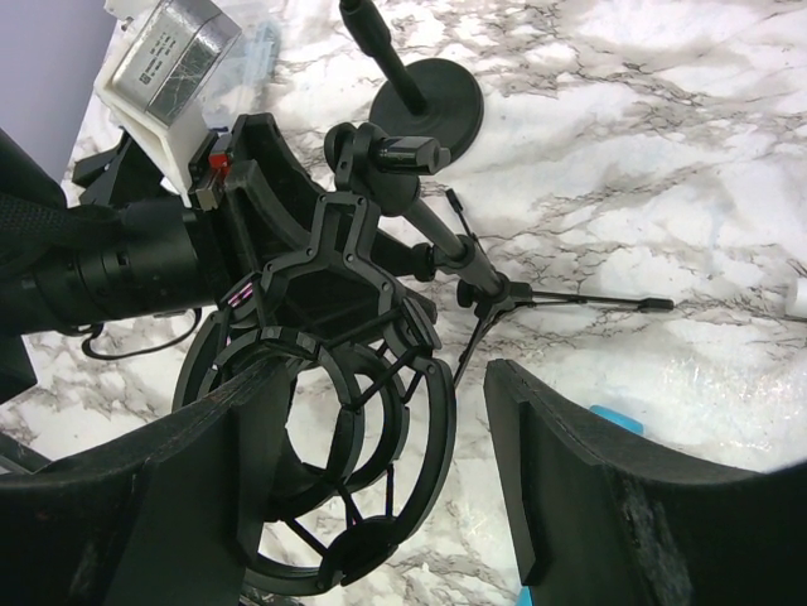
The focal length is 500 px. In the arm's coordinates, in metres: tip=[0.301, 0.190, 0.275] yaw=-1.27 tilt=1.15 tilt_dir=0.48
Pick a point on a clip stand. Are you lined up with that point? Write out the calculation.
Clip stand: pixel (430, 97)
Where the gripper would land, going straight down: (525, 404)
Offset right in the picture ≈ -0.061 m
Offset up in the picture ≈ 0.272 m
Picture right, in the arm's axes = (cos(yaw), sin(yaw)) = (cos(-1.27), sin(-1.27)) = (0.296, -0.955)
Picture up, in the arm's axes = (-sin(yaw), cos(yaw)) = (0.955, 0.296)
Move = offset right · picture right + offset up · picture up = -0.061 · (0.296, -0.955) + 0.272 · (0.955, 0.296) = (0.242, 0.139) m
Target = tip + move = (0.301, 0.190) + (0.242, 0.139) = (0.543, 0.329) m
Distance to move = √(0.242² + 0.139²) = 0.279 m
Lined up (within 0.02 m)? 0.279 ≥ 0.02, so no
